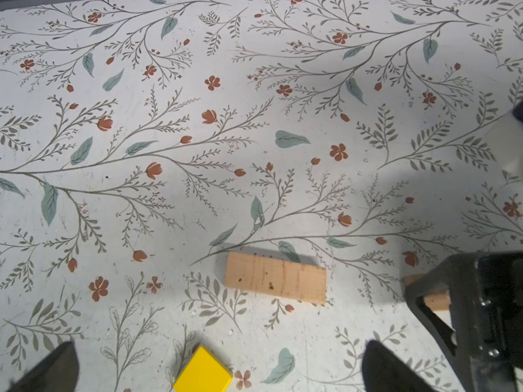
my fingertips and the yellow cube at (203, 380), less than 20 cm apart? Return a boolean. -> true
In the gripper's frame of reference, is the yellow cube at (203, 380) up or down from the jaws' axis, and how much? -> 10.6 cm down
